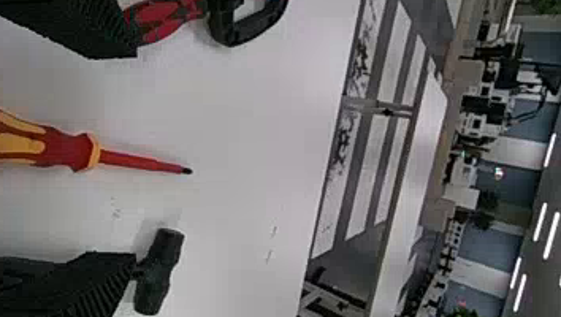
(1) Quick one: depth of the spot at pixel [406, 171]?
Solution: Approximately 117.0 cm.
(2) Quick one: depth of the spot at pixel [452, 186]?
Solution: Approximately 900.3 cm.
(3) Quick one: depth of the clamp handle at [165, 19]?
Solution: Approximately 21.5 cm.
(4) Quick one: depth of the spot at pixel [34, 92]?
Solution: Approximately 19.1 cm.
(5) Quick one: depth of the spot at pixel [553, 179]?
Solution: Approximately 938.0 cm.
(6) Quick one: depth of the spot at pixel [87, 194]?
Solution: Approximately 23.4 cm.
